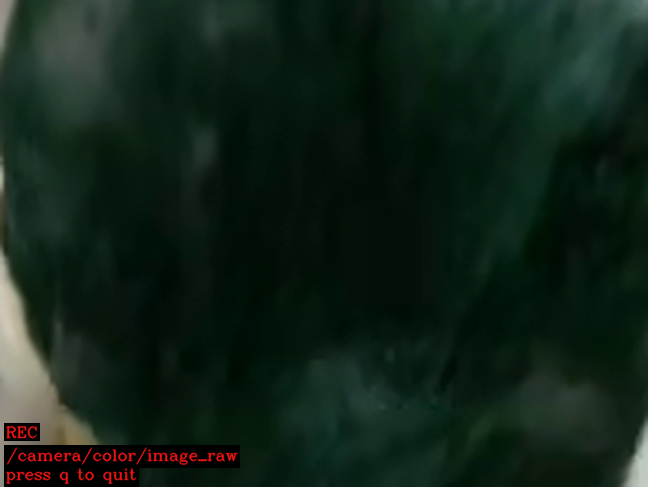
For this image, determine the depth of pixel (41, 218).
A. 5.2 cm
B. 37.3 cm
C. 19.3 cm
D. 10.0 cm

D

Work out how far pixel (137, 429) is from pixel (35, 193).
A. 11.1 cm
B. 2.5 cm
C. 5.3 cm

B

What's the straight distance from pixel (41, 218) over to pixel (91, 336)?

1.3 cm

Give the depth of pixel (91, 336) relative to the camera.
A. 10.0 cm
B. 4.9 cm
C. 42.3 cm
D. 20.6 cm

A

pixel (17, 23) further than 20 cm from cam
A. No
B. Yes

A

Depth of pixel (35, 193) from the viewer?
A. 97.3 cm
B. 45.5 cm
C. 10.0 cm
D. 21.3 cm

C

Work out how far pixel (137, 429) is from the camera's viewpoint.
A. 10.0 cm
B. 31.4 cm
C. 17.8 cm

A

